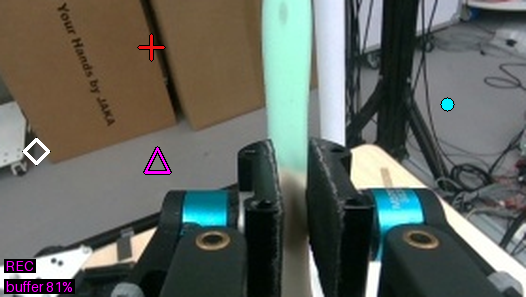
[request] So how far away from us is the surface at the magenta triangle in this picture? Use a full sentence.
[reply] The z-distance from the camera to the surface at the magenta triangle is 1.84 metres.
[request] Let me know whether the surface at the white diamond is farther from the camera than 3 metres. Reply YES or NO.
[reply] NO
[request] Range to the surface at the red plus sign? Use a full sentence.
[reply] The estimated depth of the surface at the red plus sign from the camera is 1.81 metres.
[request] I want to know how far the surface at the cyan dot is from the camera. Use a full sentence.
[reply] The distance from the camera to the surface at the cyan dot is 1.89 metres.
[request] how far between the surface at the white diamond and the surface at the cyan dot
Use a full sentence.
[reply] The surface at the white diamond and the surface at the cyan dot sit about 1.99 metres from each other.
